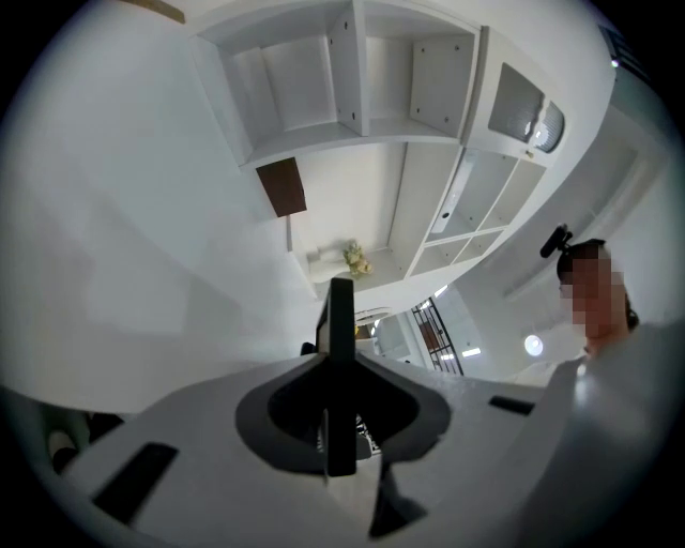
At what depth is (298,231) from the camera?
709 millimetres

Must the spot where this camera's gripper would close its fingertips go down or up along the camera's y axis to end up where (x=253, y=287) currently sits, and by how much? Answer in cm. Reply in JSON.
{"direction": "up", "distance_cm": 3.1}

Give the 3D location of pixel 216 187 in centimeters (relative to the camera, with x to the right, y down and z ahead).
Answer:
(-17.7, -12.2, 17.9)

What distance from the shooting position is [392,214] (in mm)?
770

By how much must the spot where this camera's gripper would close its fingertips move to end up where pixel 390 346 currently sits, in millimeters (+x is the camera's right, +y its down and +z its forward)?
(1519, 2224, 4577)

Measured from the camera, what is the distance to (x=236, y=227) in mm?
226

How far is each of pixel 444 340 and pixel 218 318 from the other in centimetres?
564.6

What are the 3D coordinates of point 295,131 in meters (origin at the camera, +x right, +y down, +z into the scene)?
(-0.123, -0.389, 0.345)

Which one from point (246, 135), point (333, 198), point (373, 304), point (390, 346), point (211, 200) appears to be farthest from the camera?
point (390, 346)

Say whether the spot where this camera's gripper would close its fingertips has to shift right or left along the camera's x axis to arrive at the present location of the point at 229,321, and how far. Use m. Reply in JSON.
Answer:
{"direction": "left", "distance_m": 0.142}

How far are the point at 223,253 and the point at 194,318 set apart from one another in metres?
0.099

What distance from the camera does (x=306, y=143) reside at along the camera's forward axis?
10.22 inches

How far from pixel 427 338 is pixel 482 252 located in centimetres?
437.6

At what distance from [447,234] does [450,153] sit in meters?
0.385

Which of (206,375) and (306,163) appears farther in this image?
(306,163)

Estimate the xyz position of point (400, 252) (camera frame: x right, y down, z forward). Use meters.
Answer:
(0.315, -0.115, 0.820)

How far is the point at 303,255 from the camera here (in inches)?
28.98

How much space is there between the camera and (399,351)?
430.0 cm

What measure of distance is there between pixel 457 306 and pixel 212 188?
5.782 meters

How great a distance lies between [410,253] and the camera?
72.5cm

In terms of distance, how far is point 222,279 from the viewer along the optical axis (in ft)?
0.561

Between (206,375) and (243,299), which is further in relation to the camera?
(243,299)

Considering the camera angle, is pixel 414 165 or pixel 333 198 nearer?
pixel 414 165

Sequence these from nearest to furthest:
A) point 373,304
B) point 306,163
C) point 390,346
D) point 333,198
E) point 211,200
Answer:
point 211,200 → point 306,163 → point 333,198 → point 373,304 → point 390,346

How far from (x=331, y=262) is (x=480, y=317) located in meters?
5.171

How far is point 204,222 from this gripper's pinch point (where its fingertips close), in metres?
0.209

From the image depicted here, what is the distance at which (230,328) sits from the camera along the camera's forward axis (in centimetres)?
16.5
